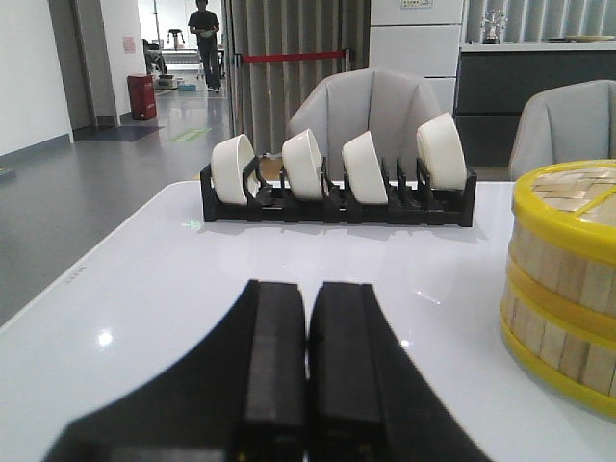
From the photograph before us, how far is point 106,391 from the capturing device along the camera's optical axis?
0.380m

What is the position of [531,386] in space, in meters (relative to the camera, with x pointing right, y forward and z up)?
(0.178, 0.380, -0.141)

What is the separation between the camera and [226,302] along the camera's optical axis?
0.505m

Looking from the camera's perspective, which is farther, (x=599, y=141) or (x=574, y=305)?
(x=599, y=141)

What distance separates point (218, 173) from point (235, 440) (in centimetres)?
66.1

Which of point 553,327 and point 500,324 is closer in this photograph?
point 553,327

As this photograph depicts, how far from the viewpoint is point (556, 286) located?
1.180ft

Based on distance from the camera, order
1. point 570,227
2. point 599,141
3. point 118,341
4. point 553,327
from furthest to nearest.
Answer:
point 599,141 > point 118,341 > point 553,327 > point 570,227

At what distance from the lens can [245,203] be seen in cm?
72.1

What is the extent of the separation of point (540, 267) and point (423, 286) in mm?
173

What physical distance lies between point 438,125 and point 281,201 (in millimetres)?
268

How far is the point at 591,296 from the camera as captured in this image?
1.106 ft

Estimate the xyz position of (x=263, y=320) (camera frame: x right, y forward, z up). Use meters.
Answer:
(-0.010, 0.099, -0.023)

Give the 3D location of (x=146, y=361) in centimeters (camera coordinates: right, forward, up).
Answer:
(-14.1, 41.3, -13.2)

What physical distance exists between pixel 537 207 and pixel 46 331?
0.458 meters

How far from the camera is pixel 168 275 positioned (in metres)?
0.564

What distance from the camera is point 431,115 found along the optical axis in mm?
1436

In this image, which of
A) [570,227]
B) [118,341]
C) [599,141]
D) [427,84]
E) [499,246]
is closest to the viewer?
[570,227]

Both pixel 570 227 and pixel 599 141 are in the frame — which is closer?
pixel 570 227

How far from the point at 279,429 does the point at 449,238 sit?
619mm

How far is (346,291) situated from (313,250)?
0.517 m

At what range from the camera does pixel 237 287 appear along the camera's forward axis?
53.5 centimetres

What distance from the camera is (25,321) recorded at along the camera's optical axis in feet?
1.557
